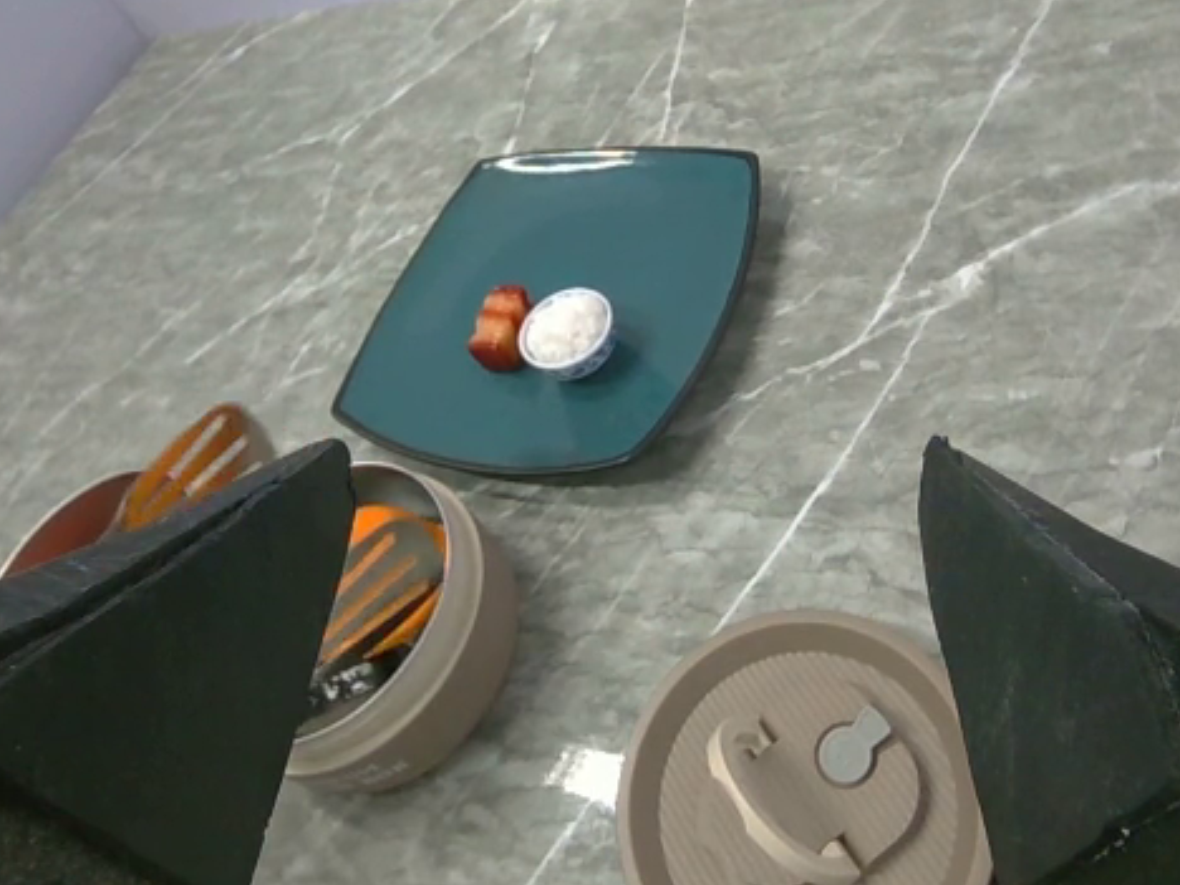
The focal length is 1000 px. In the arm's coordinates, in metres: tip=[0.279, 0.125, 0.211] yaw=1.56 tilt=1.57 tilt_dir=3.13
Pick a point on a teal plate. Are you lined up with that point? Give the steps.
Teal plate: at (649, 225)
Going straight down, the gripper lands at: (890, 797)
Offset right in the image ~ -0.078 m
Offset up in the image ~ 0.262 m
Image right, in the arm's axes = (cos(yaw), sin(yaw)) = (cos(1.56), sin(1.56)) = (0.011, 1.000)
Image up, in the arm's axes = (-sin(yaw), cos(yaw)) = (-1.000, 0.011)
Move = offset right * image right + offset up * image up = -0.078 * (0.011, 1.000) + 0.262 * (-1.000, 0.011) = (-0.263, -0.075) m
Goal = tip + move = (0.279, 0.125) + (-0.263, -0.075) = (0.016, 0.050) m
Length of the move = sqrt((-0.263)**2 + (-0.075)**2) = 0.273 m
Lined up (within 0.02 m)? 0.273 >= 0.02, so no
